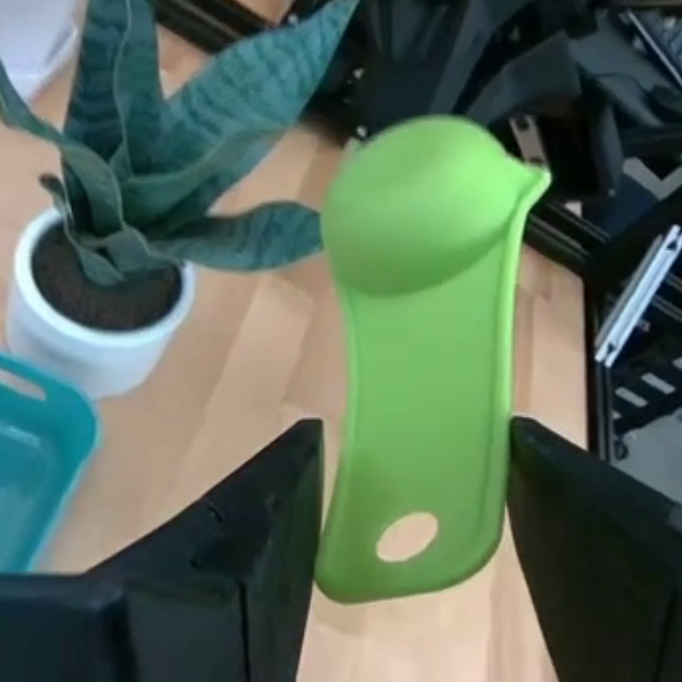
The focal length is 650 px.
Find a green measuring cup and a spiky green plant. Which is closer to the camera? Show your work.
Green measuring cup: at (432, 193), depth ≈ 11.0 cm
Spiky green plant: at (158, 154), depth ≈ 31.2 cm
Depths: 11.0 < 31.2
Closer: green measuring cup
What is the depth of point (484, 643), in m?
0.44
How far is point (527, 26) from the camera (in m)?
0.24
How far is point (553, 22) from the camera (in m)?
0.24
